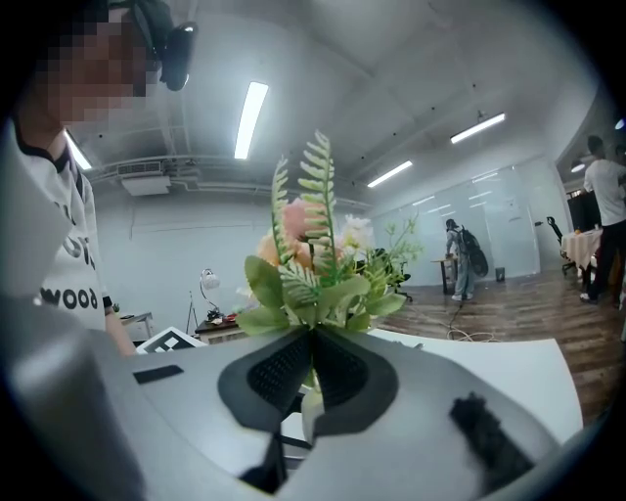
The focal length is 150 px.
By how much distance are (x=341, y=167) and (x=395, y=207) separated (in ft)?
6.544

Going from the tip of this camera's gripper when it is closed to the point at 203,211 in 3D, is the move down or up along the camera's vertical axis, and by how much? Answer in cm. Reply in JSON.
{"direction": "up", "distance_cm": 85.1}

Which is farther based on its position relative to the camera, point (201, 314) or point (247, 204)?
point (247, 204)

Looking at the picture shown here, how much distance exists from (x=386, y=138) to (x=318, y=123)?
1684 millimetres

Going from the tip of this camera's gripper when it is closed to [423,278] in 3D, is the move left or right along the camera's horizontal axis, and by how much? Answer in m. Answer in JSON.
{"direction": "right", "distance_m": 2.872}

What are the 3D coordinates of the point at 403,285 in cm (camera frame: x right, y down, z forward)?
(253.9, 97.7, 379.6)

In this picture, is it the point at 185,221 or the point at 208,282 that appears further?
the point at 185,221

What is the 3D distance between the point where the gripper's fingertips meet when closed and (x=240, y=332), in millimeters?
1069

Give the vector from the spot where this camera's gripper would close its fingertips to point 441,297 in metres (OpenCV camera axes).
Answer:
(2.401, 0.832, 2.098)

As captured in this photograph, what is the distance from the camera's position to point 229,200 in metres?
2.802

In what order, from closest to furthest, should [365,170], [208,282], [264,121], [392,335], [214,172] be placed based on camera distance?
1. [392,335]
2. [208,282]
3. [264,121]
4. [214,172]
5. [365,170]

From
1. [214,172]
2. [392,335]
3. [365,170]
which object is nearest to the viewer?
[392,335]

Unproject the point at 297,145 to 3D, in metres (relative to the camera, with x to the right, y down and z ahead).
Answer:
(-0.374, -2.316, 2.799)

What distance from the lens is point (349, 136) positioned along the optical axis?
8.871 feet

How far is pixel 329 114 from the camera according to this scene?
2.130m

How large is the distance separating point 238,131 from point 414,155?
4151 mm

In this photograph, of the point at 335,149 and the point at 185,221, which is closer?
the point at 185,221

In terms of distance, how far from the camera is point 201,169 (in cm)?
220.3

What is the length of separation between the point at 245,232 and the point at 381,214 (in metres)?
4.021

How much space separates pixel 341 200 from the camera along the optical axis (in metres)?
3.770

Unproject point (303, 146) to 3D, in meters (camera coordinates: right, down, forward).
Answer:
(-0.250, -2.335, 2.862)

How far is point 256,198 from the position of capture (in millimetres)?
3112

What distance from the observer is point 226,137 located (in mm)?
2065

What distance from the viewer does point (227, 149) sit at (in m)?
2.328

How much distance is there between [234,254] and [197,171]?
1.730 meters

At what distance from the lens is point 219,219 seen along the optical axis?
2.659m

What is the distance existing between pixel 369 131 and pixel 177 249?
4579 millimetres
